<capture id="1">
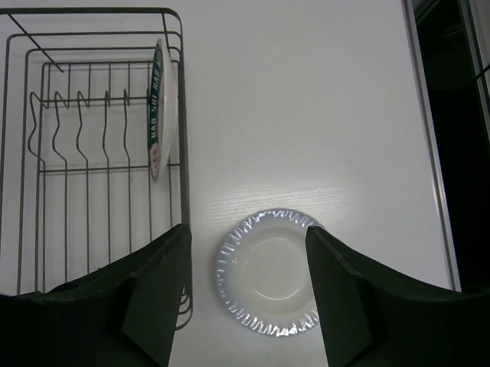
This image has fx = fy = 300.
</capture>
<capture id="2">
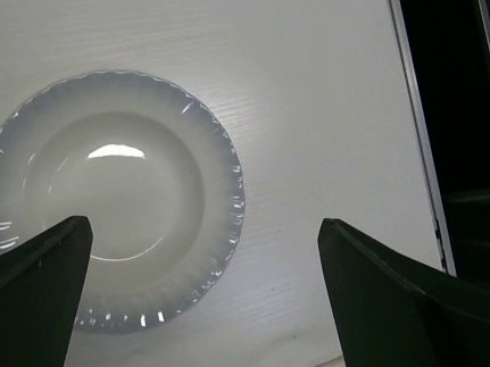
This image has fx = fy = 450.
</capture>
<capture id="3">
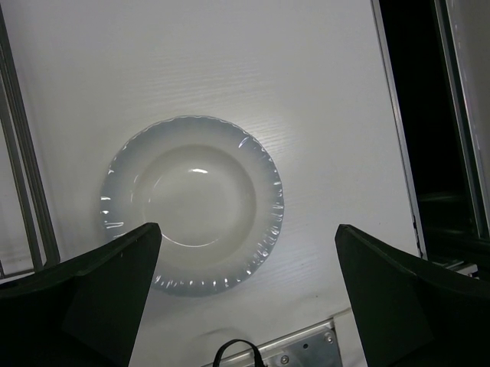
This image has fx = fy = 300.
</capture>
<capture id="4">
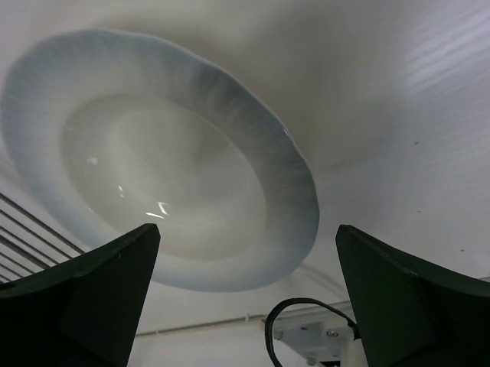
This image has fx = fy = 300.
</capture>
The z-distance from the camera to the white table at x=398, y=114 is 15 cm.
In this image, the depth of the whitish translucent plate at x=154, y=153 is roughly 19 cm.
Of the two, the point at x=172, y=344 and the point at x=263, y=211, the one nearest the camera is the point at x=263, y=211.
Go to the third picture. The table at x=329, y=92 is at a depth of 38 cm.
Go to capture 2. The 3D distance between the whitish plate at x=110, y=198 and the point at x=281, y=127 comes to 15 cm.
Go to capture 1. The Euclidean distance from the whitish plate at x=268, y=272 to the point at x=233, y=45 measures 38 cm.
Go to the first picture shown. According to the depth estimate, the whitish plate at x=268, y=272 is 46 cm from the camera.
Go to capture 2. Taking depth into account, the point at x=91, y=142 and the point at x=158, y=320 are 14 cm apart.
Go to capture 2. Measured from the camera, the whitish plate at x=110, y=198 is 33 cm away.
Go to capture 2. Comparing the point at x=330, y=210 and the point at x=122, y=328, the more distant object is the point at x=330, y=210.
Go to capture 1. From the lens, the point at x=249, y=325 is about 44 cm away.
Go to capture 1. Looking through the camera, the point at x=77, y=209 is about 45 cm away.
